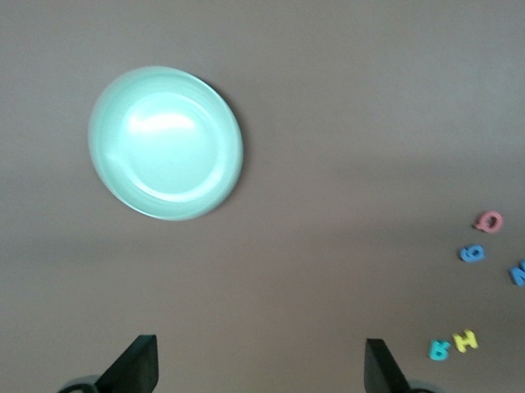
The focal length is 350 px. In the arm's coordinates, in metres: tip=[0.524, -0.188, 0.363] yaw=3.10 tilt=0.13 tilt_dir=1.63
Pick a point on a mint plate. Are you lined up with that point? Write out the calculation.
Mint plate: pixel (164, 142)
Where the gripper would land: (273, 210)
Error right in the image ≈ -0.150 m
Error up in the image ≈ 0.102 m
Image right, in the arm's axes = (cos(yaw), sin(yaw)) = (cos(3.10), sin(3.10)) = (-0.999, 0.042)
Image up, in the arm's axes = (-sin(yaw), cos(yaw)) = (-0.042, -0.999)
Move = error right × image right + error up × image up = -0.150 × (-0.999, 0.042) + 0.102 × (-0.042, -0.999) = (0.146, -0.108) m
Goal = tip + move = (0.524, -0.188) + (0.146, -0.108) = (0.670, -0.296) m
Length of the move = √(0.146² + (-0.108)²) = 0.182 m
Lined up (within 0.02 m)? 0.182 ≥ 0.02, so no
